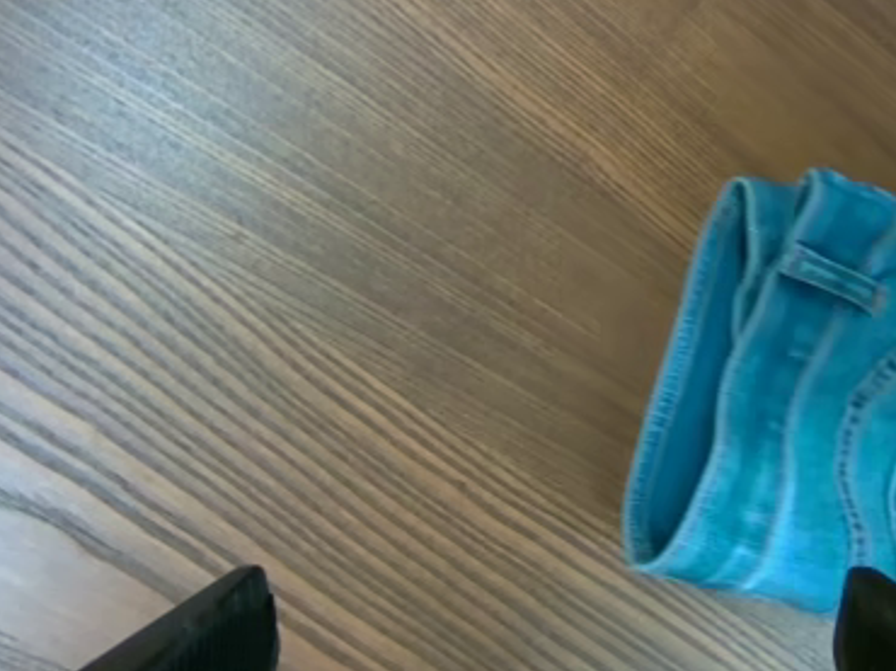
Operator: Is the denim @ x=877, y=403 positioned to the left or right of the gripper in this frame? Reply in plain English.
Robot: It's right for the denim @ x=877, y=403.
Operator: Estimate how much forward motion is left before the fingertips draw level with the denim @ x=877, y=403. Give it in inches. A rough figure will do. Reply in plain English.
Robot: Roughly 8 inches ahead of the tips.
